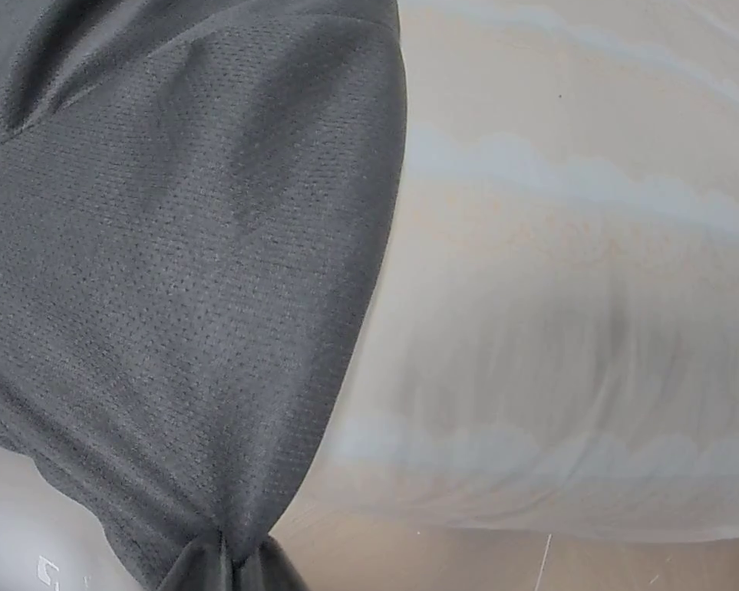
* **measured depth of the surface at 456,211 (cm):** 10.2
